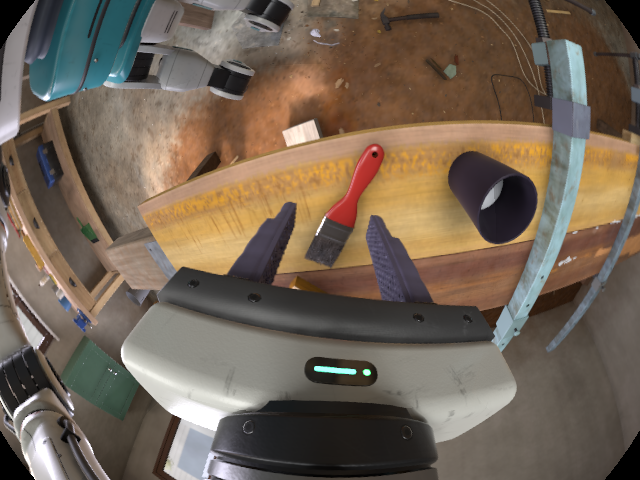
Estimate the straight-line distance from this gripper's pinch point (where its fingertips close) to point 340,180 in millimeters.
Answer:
128

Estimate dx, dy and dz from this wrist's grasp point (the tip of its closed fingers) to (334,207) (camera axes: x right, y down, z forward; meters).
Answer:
(0.010, -0.030, 0.120)

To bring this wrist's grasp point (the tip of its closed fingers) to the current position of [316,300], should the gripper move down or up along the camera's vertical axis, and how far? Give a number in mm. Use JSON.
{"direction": "down", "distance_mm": 39}

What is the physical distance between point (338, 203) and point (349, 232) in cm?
5.1

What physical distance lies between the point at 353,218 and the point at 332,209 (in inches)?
1.36

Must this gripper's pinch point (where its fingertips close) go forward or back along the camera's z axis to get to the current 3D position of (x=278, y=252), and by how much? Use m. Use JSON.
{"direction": "back", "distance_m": 0.066}

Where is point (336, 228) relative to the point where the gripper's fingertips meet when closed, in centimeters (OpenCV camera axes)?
(1.4, 0.1, 13.7)

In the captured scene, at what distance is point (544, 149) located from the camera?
21.4 centimetres

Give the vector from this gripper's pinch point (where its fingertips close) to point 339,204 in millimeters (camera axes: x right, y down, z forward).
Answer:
(17, -33, 116)

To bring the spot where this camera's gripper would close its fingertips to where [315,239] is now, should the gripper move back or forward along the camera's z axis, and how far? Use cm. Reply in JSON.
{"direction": "forward", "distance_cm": 15.4}

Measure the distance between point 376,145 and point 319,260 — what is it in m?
0.212

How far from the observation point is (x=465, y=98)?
771mm

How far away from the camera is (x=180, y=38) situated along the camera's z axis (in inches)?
27.67

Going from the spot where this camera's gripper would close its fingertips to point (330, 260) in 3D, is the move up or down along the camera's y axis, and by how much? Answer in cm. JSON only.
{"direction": "down", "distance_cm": 5.3}

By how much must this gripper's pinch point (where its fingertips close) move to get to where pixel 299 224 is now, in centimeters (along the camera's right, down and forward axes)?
(-4.5, -0.7, 16.1)

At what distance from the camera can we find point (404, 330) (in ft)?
0.219

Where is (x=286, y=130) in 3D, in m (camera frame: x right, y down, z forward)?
(-0.151, -0.493, 0.921)

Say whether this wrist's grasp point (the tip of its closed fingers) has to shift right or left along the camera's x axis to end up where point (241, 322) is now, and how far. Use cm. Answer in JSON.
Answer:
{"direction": "left", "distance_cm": 3.6}

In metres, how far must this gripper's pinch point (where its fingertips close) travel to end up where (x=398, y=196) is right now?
0.158

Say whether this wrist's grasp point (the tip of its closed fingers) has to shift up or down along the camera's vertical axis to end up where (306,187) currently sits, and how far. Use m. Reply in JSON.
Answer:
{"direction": "up", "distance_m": 0.060}
